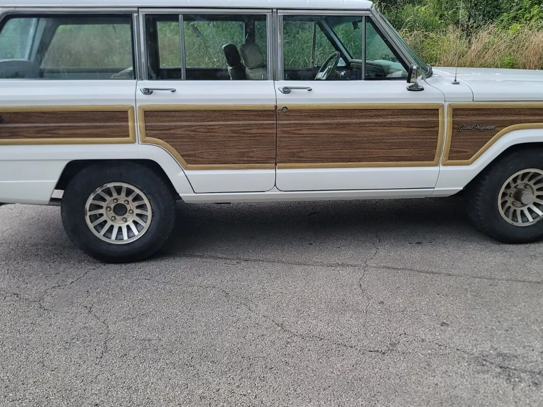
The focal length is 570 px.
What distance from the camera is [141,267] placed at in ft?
14.5

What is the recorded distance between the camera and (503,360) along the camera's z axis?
3.10 meters

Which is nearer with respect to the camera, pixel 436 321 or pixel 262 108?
pixel 436 321

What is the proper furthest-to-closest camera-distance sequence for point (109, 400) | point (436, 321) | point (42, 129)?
point (42, 129)
point (436, 321)
point (109, 400)

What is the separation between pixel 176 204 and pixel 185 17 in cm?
236

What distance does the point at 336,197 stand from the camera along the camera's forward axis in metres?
4.60

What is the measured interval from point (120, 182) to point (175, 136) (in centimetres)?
56

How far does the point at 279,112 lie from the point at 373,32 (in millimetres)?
1007

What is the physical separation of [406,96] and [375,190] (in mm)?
774

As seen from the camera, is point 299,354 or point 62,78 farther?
point 62,78

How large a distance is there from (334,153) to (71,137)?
1999 mm

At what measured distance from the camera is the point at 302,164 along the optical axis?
14.6ft

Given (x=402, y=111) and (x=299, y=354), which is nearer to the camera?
(x=299, y=354)

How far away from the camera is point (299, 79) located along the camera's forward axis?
449 centimetres

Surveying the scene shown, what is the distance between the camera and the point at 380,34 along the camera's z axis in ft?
14.7

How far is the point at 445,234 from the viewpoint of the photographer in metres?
4.98

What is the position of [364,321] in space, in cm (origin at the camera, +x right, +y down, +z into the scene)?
(57, 73, 355)

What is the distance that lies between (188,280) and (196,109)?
4.19 feet

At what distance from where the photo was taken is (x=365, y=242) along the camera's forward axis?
485cm

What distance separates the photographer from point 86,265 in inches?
177

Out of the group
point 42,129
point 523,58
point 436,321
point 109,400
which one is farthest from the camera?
point 523,58

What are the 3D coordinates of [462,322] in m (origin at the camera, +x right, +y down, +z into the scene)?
(1.17, 0.73, 3.51)

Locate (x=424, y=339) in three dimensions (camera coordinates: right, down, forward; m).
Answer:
(0.89, 0.79, 3.33)
